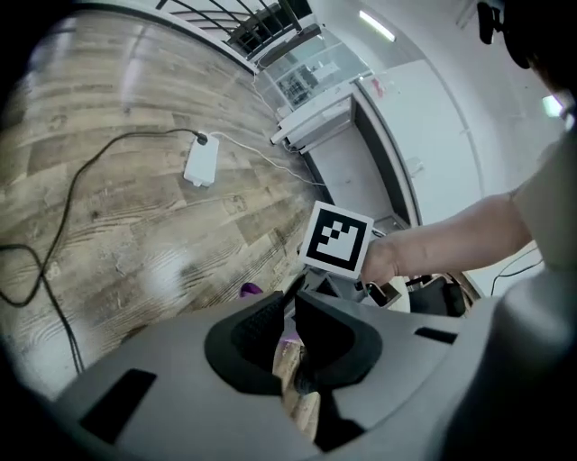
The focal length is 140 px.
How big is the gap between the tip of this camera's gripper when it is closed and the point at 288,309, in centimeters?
7.3

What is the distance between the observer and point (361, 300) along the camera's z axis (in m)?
0.13

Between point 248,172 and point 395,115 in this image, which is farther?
point 395,115

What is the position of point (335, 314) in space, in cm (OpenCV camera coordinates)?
(2.7, 5.1, 6.7)

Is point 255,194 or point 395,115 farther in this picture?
point 395,115

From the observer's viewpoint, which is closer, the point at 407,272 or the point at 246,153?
the point at 407,272

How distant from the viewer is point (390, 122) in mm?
1050

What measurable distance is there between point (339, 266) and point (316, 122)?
4.787 ft

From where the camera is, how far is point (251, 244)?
472 mm

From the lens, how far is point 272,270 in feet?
1.69

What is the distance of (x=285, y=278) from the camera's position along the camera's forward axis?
1.815 feet

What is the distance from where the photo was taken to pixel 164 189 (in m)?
0.28

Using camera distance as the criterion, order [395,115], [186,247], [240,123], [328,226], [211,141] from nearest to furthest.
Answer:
1. [328,226]
2. [186,247]
3. [211,141]
4. [240,123]
5. [395,115]

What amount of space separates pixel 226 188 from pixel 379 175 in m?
1.57

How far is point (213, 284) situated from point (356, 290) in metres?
0.34

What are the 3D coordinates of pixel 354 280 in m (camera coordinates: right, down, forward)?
(0.068, 0.057, 0.127)

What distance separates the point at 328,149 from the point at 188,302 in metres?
1.76

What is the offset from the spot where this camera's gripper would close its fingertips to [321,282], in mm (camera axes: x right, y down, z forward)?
(27, 8, 28)

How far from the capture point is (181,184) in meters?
0.32

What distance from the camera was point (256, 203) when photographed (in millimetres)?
573

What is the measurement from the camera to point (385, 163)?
2.899 ft

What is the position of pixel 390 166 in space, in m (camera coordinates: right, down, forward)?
(0.706, -0.411, 0.771)

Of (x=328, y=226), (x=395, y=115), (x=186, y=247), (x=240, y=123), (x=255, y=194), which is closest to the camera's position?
(x=328, y=226)

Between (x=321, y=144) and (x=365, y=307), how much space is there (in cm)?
176.3

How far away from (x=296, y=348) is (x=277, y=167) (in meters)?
0.98

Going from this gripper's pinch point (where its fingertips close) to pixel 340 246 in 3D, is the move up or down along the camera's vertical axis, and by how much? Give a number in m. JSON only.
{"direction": "up", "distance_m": 0.033}

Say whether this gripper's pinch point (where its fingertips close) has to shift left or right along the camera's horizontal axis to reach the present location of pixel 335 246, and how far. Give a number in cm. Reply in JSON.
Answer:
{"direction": "right", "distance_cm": 3.9}
